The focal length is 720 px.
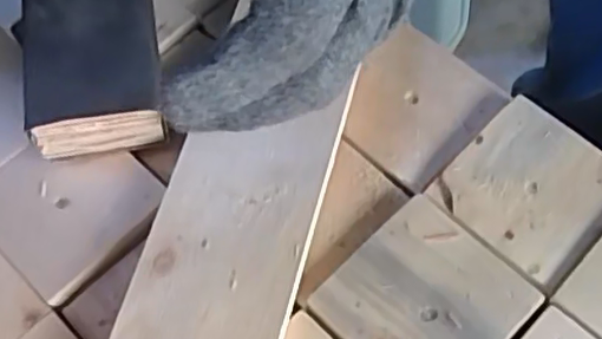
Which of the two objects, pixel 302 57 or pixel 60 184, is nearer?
pixel 302 57

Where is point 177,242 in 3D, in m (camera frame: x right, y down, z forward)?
(-0.066, 0.039, 0.384)

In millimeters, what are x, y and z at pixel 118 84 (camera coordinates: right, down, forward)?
(-104, -48, 418)

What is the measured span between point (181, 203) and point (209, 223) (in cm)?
2.1

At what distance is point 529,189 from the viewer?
0.40 meters

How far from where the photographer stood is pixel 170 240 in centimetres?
38.6

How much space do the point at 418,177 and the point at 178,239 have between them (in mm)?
141

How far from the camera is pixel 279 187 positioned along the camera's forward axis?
0.40 meters

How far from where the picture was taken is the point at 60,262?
40.3cm

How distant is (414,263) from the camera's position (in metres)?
0.38

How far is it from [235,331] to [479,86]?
21.3 centimetres

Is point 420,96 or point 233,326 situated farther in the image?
point 420,96

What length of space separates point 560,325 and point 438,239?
7.7cm

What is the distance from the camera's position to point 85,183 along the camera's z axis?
425 millimetres

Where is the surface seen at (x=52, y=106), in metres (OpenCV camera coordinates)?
(-0.139, -0.035, 0.411)

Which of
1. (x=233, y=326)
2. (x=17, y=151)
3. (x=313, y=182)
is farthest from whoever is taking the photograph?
(x=17, y=151)

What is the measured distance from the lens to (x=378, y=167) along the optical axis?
1.383ft

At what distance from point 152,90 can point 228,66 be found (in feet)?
0.64

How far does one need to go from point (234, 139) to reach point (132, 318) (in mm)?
114

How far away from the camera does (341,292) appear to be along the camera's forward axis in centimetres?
37.9

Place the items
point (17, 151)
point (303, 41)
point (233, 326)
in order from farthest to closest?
point (17, 151)
point (233, 326)
point (303, 41)

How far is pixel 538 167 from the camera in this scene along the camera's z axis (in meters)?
0.41

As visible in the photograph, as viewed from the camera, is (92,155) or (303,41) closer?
(303,41)
